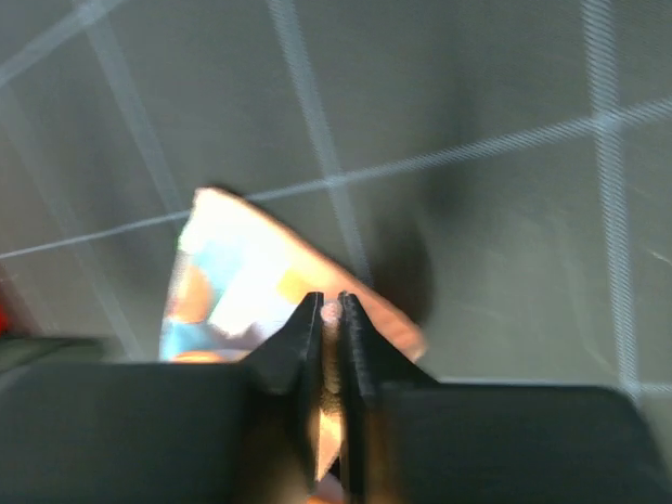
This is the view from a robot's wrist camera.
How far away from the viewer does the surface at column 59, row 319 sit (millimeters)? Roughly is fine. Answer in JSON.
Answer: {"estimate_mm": 367}
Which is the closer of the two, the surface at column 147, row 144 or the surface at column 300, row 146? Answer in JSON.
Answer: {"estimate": "surface at column 300, row 146"}
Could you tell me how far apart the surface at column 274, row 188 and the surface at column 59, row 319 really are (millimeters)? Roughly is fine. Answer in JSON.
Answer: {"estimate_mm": 279}
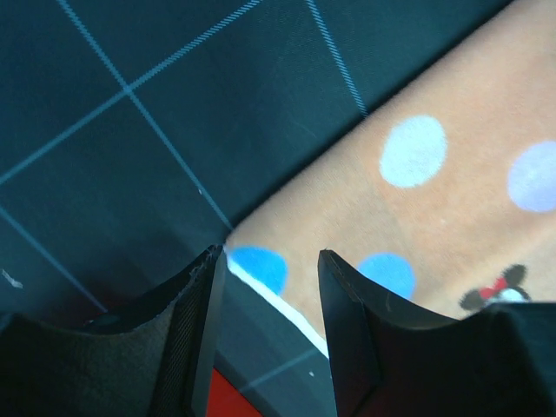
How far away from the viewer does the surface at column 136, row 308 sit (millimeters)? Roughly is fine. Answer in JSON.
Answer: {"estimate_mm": 79}
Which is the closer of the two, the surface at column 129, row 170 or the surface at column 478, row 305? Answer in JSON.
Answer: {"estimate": "surface at column 129, row 170"}
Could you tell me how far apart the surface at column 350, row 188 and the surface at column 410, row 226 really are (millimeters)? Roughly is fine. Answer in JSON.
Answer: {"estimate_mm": 50}
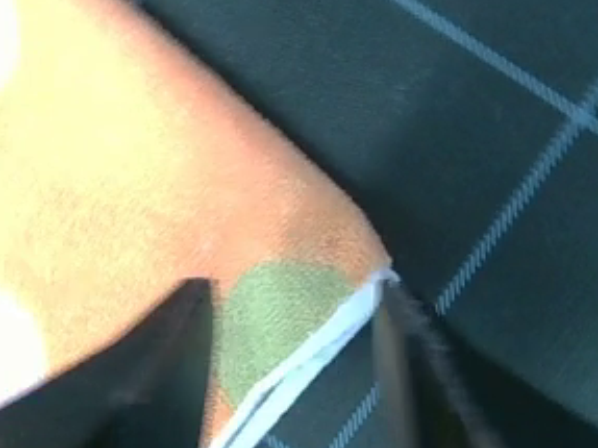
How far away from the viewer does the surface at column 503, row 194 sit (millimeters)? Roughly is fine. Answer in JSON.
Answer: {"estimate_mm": 187}
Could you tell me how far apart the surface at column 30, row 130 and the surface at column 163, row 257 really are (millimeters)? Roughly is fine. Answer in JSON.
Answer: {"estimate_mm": 48}
